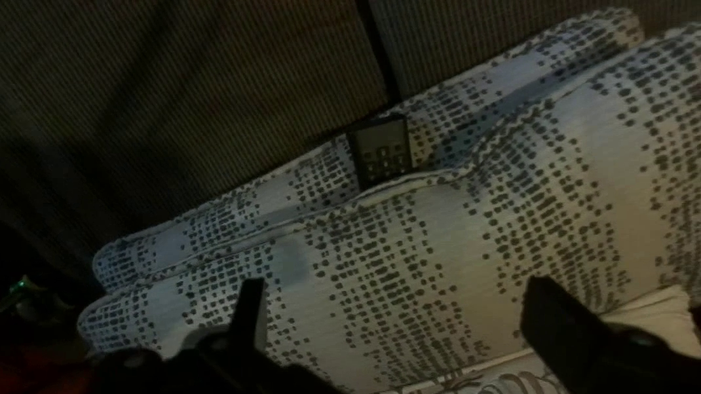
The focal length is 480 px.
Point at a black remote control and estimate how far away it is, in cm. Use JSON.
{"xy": [378, 139], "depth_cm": 39.8}
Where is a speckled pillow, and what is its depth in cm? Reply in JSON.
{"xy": [453, 112], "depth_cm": 40.7}
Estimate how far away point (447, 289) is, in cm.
34.6
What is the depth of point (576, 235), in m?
0.332
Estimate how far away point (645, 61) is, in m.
0.306
